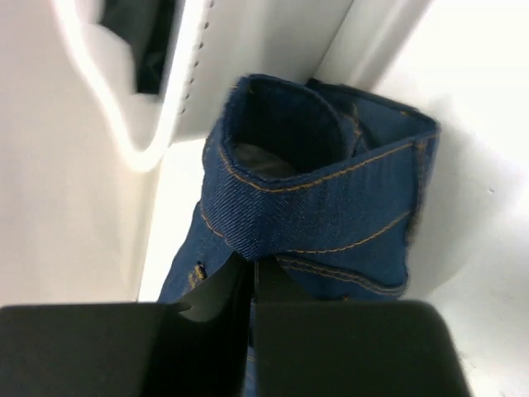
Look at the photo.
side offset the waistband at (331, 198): 3.2 cm to the right
